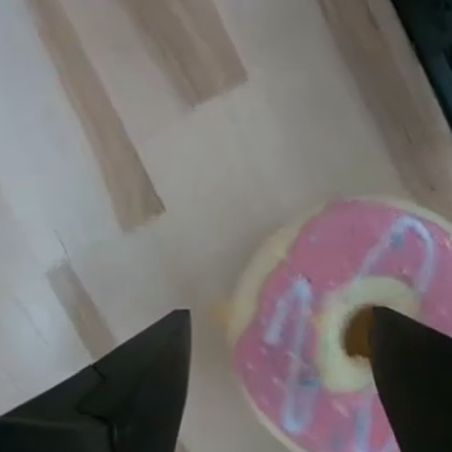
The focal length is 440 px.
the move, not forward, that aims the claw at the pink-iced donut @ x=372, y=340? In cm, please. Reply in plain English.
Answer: The lateral and vertical move bringing the gripper in line with the pink-iced donut @ x=372, y=340 is 2.0 cm right and 0.0 cm down.
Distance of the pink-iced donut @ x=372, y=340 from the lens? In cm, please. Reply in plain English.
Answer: The pink-iced donut @ x=372, y=340 has a depth from the camera of 10.4 cm.
